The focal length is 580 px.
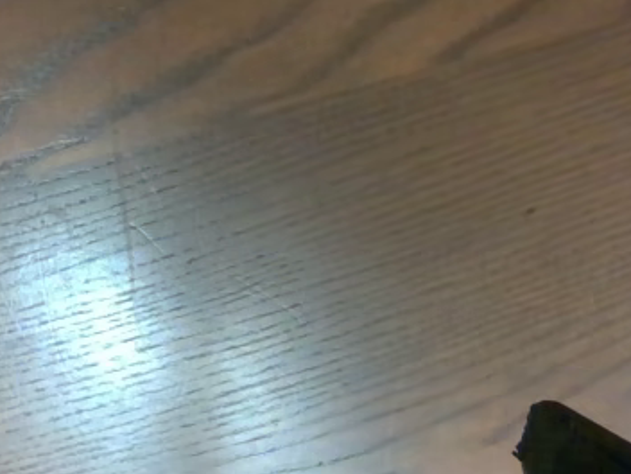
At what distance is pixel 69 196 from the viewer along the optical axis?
0.20 m

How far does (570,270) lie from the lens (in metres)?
0.25

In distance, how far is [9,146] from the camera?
18.3 cm

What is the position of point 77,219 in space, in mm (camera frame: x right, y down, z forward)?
(-85, -6, 199)

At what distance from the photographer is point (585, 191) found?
235 mm

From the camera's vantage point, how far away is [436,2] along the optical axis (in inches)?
7.62

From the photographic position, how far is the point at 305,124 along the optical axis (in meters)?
0.20

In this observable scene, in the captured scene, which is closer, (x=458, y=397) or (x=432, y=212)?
(x=432, y=212)

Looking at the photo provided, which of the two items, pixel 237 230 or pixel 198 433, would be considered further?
pixel 198 433

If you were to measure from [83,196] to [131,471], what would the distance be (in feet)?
0.43

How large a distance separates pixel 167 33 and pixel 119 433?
16.5 cm

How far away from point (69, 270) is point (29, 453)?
91 mm

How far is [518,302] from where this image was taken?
25.2 centimetres

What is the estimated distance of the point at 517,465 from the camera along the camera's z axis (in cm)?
29.4

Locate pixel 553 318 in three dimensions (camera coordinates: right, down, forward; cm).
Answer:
(9.9, 3.4, 25.9)

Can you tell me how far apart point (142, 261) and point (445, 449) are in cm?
16.8

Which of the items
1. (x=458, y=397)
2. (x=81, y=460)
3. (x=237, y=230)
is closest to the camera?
(x=237, y=230)

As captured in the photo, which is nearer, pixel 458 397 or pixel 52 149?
pixel 52 149

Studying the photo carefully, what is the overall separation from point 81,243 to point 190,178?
0.154ft

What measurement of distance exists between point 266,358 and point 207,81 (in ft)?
0.37

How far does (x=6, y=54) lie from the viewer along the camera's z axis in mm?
172

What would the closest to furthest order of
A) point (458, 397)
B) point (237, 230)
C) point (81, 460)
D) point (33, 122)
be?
1. point (33, 122)
2. point (237, 230)
3. point (81, 460)
4. point (458, 397)

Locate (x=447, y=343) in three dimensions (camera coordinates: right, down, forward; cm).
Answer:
(5.4, 4.5, 25.4)
